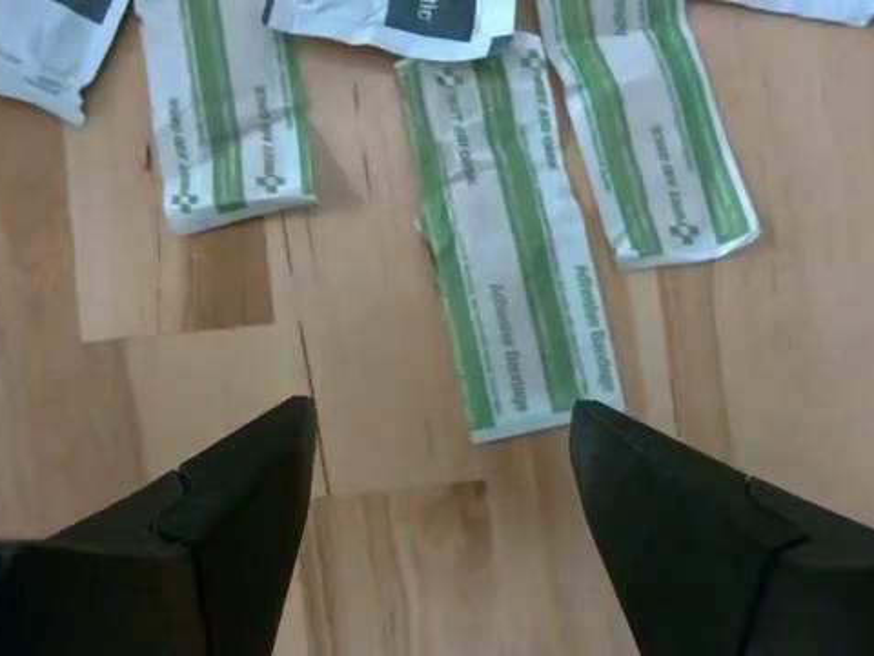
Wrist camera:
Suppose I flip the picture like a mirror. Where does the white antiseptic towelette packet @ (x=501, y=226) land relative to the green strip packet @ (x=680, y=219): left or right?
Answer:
right
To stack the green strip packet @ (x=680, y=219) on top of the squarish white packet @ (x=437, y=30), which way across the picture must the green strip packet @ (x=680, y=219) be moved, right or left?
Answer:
left
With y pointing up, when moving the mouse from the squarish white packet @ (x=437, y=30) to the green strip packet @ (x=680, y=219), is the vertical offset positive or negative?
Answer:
negative
